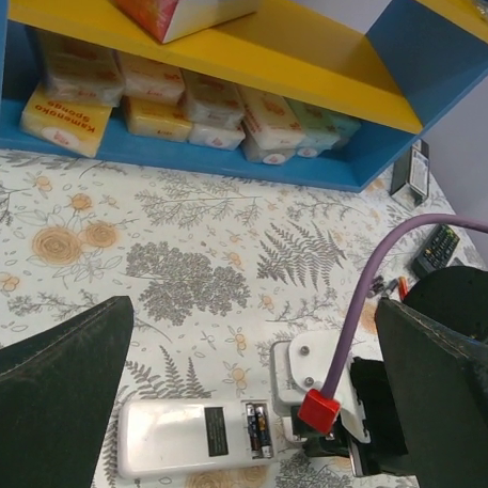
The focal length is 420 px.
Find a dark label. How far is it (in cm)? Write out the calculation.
Position in the image: (216, 428)
Endpoints: (213, 407), (218, 455)
Size in pixels = √((218 - 213)² + (455 - 407)²) = 48 px
Physical size ≈ 3.6 cm
Depth = focal length · physical size / size in pixels = 420 · 3.6 / 48 = 31.5 cm
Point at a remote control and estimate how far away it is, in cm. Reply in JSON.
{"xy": [434, 255], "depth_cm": 64.3}
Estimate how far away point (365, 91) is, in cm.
52.6
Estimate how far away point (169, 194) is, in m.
0.46
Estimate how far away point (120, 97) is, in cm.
42.1
